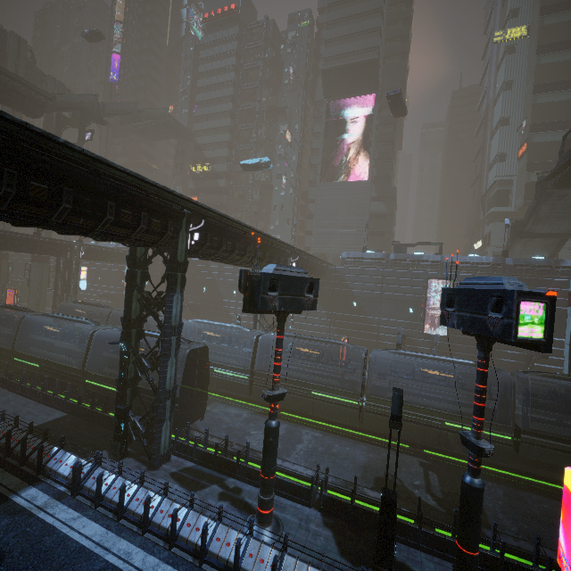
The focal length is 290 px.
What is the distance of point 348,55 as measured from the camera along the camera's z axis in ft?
151

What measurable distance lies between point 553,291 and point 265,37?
224 ft

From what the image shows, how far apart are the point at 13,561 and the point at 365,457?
15.9 metres

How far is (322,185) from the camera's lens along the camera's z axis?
50.0 meters

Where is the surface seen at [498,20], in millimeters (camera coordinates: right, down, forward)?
(40596, -50639, 54469)

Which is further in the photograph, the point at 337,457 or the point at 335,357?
the point at 335,357

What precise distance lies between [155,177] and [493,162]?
72.6 metres

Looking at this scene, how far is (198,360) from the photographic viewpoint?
17.4 metres

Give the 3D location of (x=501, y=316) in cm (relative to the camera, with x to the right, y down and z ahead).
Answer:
(536, 76, 707)

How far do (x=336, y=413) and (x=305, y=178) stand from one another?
179 feet

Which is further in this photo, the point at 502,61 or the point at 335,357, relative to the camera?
the point at 502,61

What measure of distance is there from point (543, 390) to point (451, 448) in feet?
67.3

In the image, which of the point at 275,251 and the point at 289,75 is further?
the point at 289,75

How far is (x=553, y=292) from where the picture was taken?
6891mm

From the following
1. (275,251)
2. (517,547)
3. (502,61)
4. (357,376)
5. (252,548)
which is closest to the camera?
(252,548)

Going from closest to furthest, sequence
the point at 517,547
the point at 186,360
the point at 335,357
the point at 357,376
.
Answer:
the point at 517,547, the point at 186,360, the point at 357,376, the point at 335,357

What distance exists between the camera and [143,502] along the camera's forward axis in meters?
10.5

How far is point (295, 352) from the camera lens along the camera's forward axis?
2270 centimetres

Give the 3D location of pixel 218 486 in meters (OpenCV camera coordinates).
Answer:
(-2.91, 8.70, 12.35)

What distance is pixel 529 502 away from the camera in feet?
48.0

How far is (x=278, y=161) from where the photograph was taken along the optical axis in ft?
180

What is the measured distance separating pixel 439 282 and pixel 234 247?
86.1 feet

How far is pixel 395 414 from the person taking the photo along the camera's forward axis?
924 centimetres
